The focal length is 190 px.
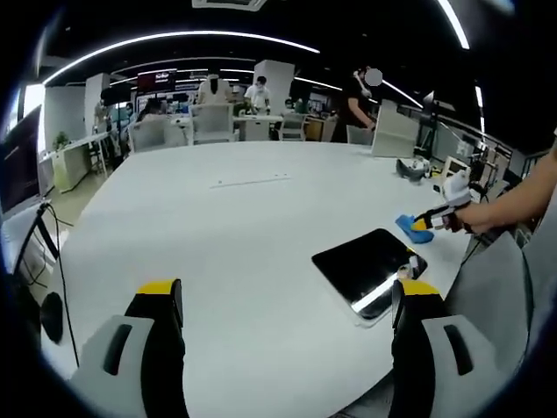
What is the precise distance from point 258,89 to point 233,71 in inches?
105.23

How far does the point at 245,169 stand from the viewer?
28.36 inches

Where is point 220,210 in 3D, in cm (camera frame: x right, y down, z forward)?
(-14.7, 0.4, 45.7)

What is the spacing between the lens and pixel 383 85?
163.41 inches

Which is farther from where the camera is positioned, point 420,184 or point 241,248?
point 420,184

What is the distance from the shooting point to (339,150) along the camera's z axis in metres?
1.185

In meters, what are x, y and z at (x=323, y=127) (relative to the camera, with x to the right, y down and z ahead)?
(1.063, -1.950, 4.079)

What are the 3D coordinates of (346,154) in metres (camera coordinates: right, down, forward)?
(0.446, -0.359, 1.122)

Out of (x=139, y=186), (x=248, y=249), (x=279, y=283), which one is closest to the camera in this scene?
(x=279, y=283)

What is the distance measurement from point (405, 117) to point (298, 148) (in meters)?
0.953

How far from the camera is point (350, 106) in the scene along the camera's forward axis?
1421 mm

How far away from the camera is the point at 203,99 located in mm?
1836

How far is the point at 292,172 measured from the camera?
73.0cm

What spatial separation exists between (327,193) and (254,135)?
8.357 feet

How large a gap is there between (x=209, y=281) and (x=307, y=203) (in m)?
0.340

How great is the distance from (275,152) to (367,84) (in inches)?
51.07

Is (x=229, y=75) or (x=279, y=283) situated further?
(x=229, y=75)

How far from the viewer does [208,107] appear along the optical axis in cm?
150.4

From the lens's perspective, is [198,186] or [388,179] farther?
[388,179]

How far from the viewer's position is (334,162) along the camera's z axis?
92.3 cm

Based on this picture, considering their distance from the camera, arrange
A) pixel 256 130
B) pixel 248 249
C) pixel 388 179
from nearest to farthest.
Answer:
1. pixel 248 249
2. pixel 388 179
3. pixel 256 130

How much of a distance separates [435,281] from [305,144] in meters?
1.173

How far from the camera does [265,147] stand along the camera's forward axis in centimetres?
106.6
